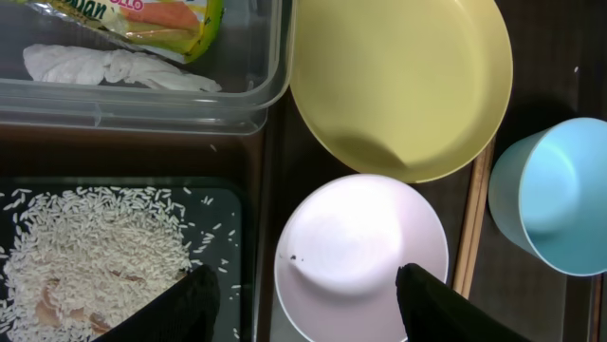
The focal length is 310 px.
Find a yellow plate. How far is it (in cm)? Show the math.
Location: (401, 80)
Edges: (292, 91), (509, 91)
Size in the image = 509 − 292 = 217 px
Real size ≈ 17.4 cm
Distance = focal length × real size ÷ size in the image = 310 × 17.4 ÷ 217 = 24.9 cm
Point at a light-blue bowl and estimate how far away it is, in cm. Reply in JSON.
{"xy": [548, 177], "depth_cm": 27.6}
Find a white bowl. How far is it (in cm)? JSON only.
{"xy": [363, 228], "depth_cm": 24.3}
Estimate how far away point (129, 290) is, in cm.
21.4
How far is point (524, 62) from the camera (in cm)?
27.4
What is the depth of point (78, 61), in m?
0.19
